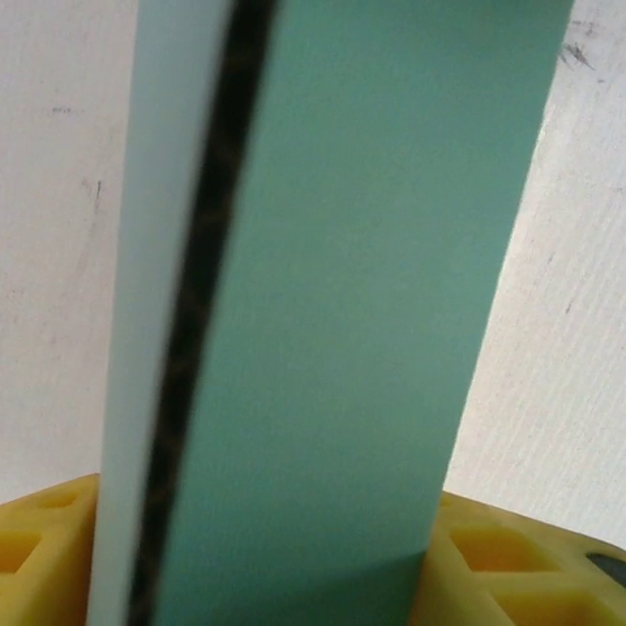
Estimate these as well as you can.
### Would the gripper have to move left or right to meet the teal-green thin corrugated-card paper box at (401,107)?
Right.

